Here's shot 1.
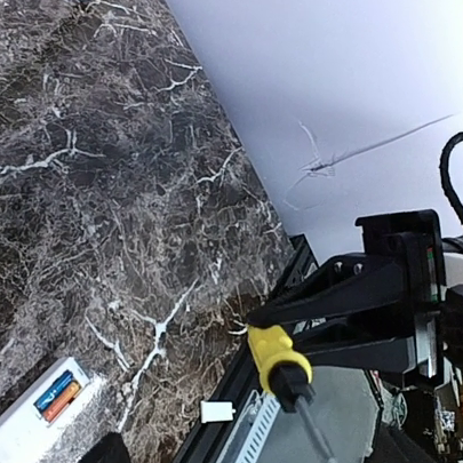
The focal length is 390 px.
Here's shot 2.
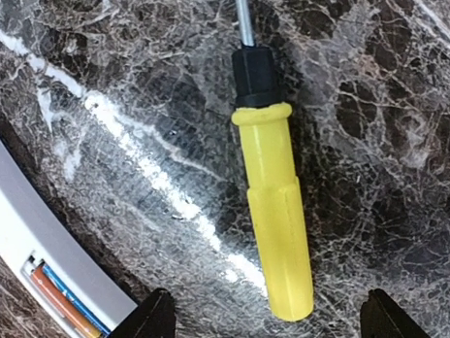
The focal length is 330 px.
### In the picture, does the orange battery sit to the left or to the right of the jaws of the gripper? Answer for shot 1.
Left.

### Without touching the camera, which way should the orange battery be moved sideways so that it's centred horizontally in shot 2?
Right.

